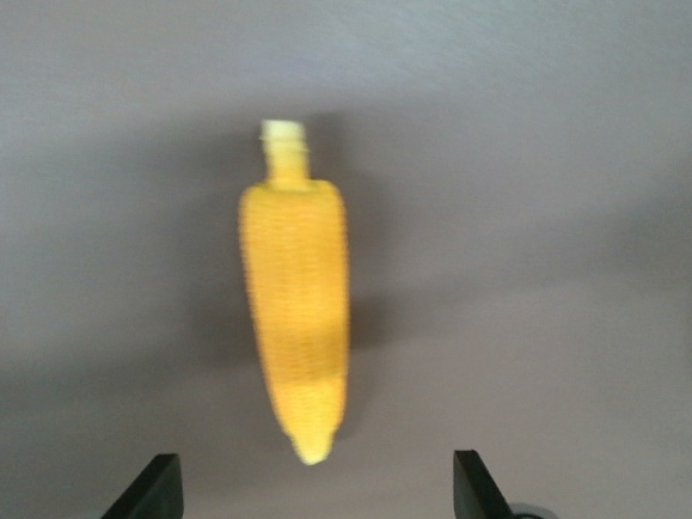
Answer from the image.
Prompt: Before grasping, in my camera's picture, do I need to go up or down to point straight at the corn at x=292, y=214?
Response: Per the wrist feed, pointing the jaws at the corn at x=292, y=214 needs a move up.

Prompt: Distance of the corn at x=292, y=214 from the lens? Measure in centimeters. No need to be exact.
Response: In this image, the depth of the corn at x=292, y=214 is roughly 23cm.

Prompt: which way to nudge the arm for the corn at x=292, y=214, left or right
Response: With respect to the fingers, the corn at x=292, y=214 is located on the left.

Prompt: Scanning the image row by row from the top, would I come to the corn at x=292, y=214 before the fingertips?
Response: Yes.

